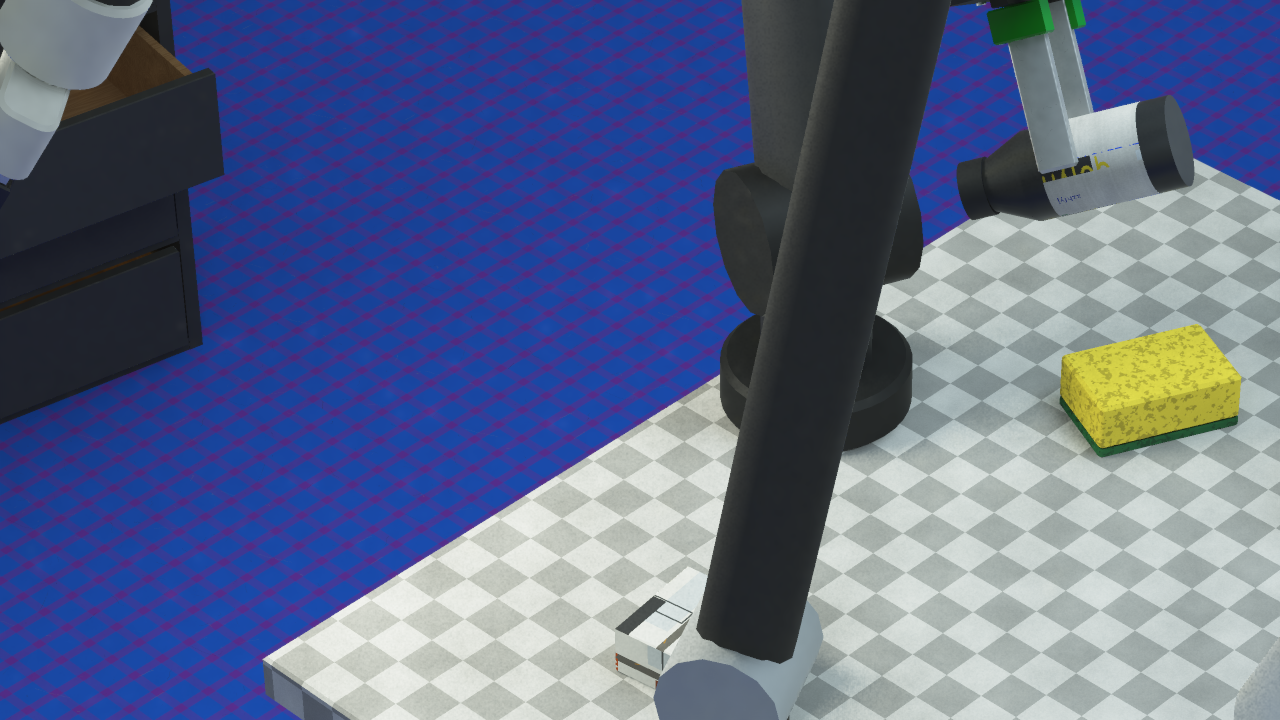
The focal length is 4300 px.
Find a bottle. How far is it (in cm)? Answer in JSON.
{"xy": [1101, 174], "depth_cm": 212.7}
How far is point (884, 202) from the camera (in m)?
2.013
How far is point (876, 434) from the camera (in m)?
2.550
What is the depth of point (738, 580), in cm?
216.8
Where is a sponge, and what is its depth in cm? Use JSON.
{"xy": [1149, 390], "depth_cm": 253.4}
